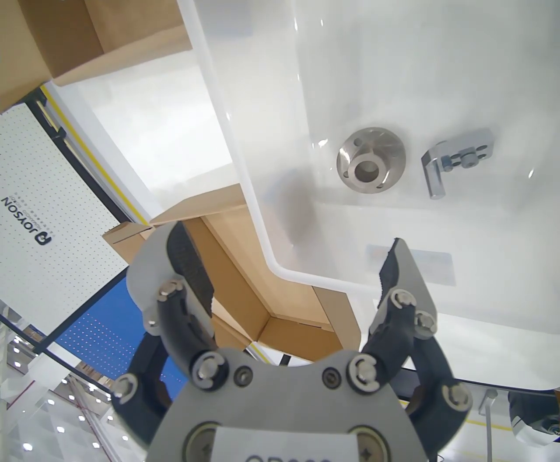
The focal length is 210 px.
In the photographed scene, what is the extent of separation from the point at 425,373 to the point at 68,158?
88.23 inches

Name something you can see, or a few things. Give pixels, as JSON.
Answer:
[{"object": "clear tray", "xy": [372, 65]}]

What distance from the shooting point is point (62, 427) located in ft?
8.600

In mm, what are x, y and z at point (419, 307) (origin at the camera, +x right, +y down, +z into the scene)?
(59, 30, 83)

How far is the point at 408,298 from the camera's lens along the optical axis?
0.273ft

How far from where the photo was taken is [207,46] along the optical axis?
0.107m

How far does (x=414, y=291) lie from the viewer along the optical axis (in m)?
0.089

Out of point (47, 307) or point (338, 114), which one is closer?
point (338, 114)

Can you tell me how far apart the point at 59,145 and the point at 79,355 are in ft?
4.986

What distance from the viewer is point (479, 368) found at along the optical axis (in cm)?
28.7

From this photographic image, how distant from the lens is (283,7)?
0.132 m

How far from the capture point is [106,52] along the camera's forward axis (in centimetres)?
20.8

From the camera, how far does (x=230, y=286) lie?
0.378 meters

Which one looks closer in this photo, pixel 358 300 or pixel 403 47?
pixel 403 47

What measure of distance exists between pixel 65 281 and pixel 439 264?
2102 millimetres

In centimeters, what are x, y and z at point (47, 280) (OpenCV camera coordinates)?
(-157.3, 33.5, 134.9)

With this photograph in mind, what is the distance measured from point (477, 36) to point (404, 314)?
0.163 m

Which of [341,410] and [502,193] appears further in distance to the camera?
[502,193]
